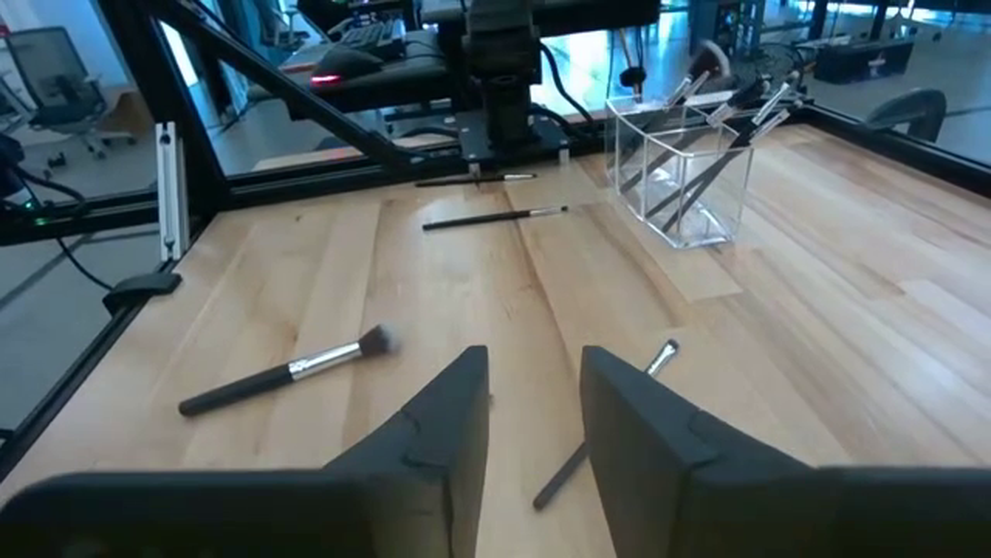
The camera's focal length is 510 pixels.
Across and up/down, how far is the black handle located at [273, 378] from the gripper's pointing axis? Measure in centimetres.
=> left by 14.9 cm; down by 11.3 cm
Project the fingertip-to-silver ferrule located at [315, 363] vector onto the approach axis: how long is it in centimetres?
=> 19.3 cm
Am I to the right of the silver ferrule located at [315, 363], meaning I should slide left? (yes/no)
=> yes
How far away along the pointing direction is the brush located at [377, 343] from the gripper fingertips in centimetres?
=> 20.6 cm
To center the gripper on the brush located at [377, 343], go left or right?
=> left
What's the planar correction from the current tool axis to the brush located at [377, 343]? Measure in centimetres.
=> left by 8.7 cm; down by 10.1 cm
